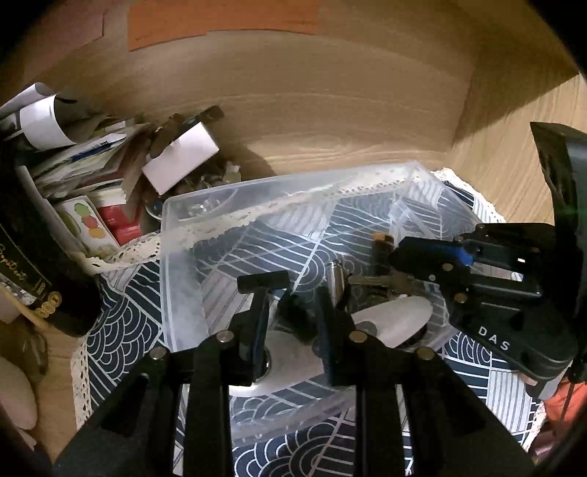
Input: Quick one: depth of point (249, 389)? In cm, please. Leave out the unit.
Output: 10.6
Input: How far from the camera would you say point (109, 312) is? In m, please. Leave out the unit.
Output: 0.145
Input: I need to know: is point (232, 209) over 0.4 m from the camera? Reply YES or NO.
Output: NO
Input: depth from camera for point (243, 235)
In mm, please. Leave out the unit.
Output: 218
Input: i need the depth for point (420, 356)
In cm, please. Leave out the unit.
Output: 6.4
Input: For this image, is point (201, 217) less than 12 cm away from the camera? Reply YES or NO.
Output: NO
